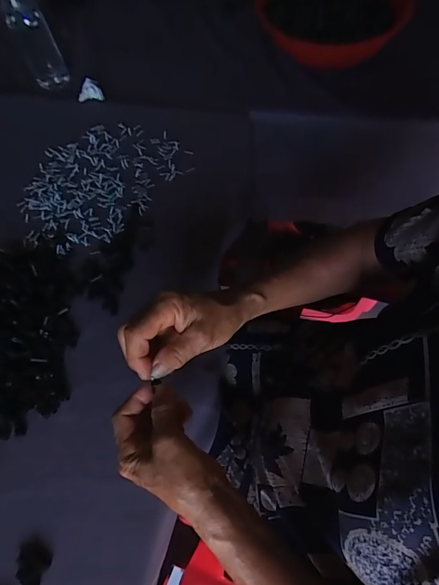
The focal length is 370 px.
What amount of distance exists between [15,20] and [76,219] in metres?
0.363

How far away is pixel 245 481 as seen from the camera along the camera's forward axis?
43.8 centimetres

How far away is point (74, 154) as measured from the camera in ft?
2.056

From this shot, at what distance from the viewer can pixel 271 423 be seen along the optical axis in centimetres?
41.7

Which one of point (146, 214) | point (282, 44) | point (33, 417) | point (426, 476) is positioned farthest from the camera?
point (282, 44)

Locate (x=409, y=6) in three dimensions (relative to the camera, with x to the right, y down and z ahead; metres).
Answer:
(0.336, -0.493, 0.670)

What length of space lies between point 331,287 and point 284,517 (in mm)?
270

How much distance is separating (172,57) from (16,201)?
16.13 inches

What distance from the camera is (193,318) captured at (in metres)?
0.323

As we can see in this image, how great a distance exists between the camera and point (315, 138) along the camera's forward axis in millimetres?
654

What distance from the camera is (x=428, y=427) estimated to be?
0.746 ft

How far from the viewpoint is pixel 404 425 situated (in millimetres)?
248

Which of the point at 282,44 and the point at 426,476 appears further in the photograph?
the point at 282,44

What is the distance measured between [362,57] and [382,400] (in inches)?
24.31

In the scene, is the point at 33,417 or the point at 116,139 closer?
the point at 33,417

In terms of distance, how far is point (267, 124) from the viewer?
661 millimetres

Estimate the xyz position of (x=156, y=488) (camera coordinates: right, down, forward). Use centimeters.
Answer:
(-4.8, 15.1, 27.2)

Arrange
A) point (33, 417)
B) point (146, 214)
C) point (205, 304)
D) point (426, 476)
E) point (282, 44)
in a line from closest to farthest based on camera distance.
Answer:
point (426, 476) → point (205, 304) → point (33, 417) → point (146, 214) → point (282, 44)

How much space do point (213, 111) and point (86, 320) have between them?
407 millimetres

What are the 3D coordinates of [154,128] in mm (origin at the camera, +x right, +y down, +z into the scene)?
(-99, -258, 635)

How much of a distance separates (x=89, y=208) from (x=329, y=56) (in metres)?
0.457

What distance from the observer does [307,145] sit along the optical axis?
2.171 ft

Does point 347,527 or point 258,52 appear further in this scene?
point 258,52
